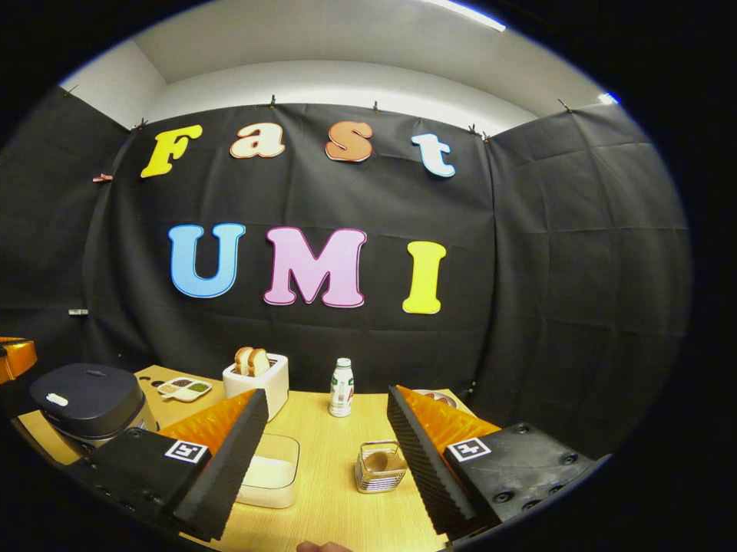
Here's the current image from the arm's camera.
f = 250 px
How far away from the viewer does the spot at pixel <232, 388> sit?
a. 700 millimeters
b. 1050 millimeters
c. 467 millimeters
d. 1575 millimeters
c.
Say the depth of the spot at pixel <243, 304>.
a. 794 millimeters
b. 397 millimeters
a.
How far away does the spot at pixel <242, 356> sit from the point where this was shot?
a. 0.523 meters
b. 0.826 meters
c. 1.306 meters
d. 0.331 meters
a.
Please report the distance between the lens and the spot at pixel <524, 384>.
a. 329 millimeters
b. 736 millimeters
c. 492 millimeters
b.
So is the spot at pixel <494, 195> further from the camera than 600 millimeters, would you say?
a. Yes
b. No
a.
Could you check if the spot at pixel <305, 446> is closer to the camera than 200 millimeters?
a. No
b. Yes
a.
